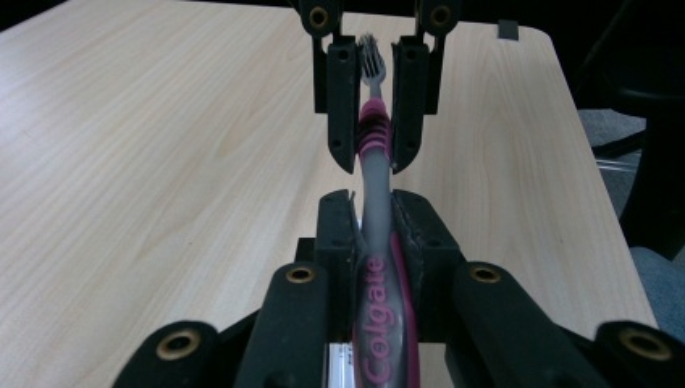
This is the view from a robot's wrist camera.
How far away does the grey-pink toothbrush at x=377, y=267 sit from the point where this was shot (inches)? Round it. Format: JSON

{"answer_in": 3}

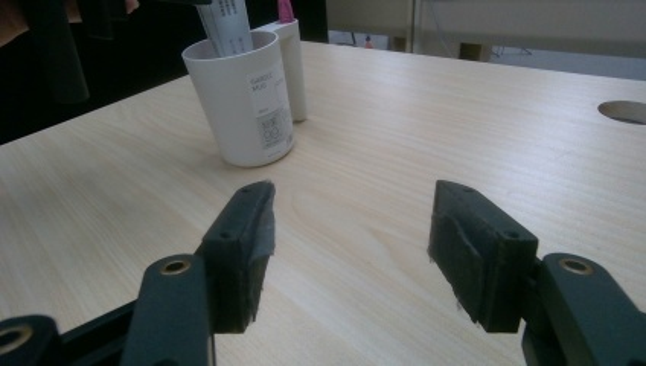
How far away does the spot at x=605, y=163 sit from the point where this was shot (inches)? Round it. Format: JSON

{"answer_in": 10}

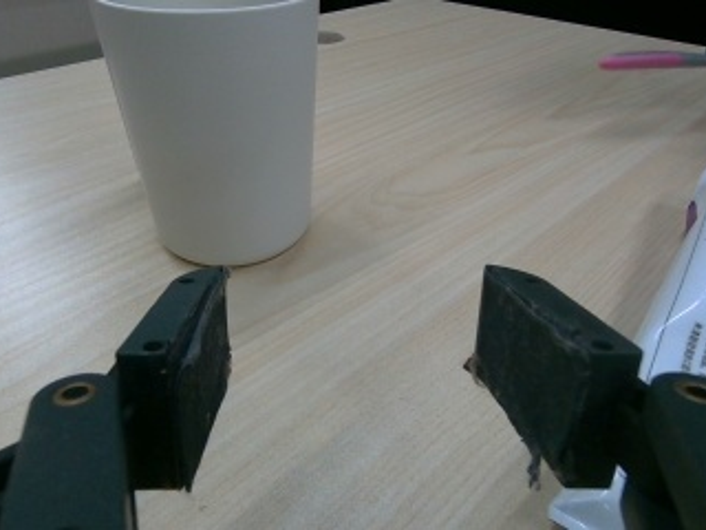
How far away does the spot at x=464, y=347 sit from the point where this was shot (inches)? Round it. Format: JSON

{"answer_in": 7}

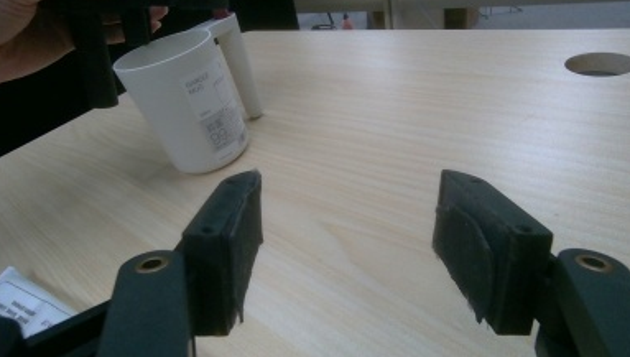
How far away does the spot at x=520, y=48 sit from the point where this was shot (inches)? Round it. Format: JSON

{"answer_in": 14}

